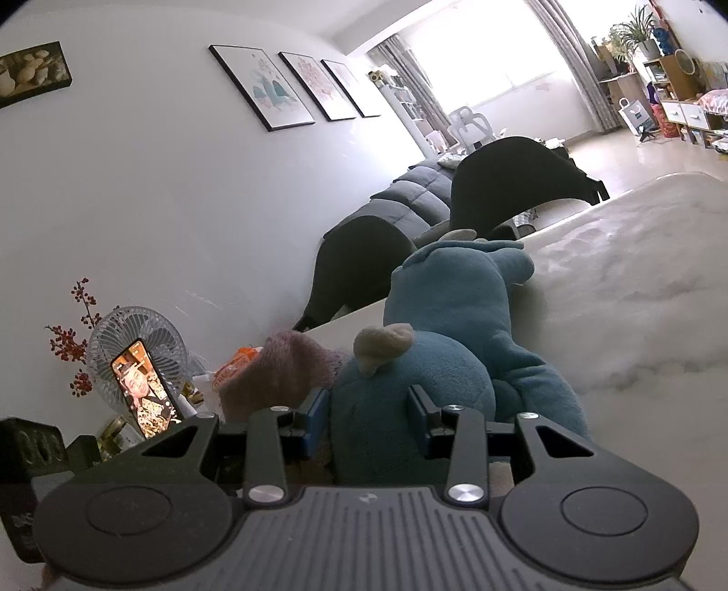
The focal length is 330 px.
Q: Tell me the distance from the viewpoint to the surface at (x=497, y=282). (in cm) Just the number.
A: 25.9
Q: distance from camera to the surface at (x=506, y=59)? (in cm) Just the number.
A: 325.8
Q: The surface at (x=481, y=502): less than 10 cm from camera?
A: Yes.
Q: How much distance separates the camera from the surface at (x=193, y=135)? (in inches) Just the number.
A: 44.5
